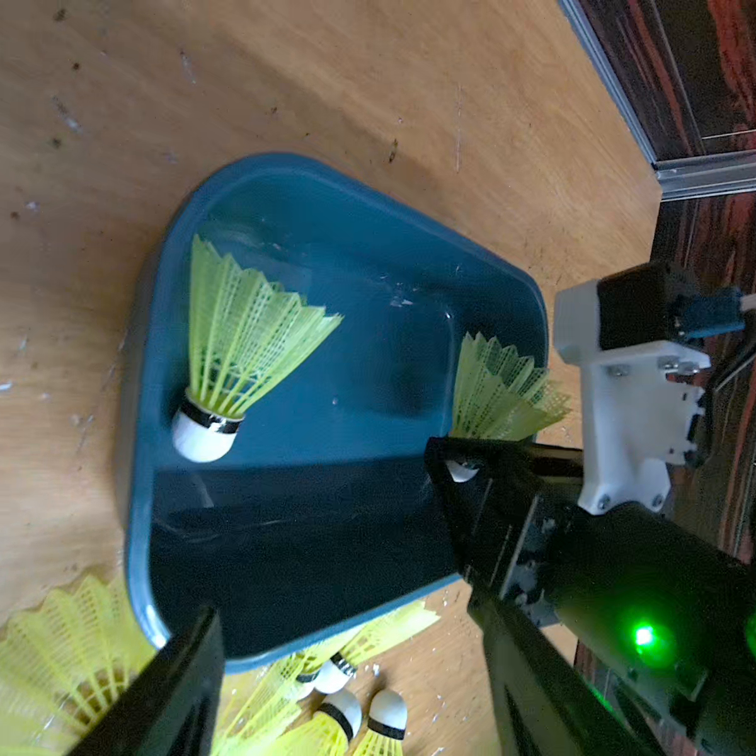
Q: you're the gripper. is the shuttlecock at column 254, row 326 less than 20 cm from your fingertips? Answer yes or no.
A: Yes
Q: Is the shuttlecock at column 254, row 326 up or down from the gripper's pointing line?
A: Up
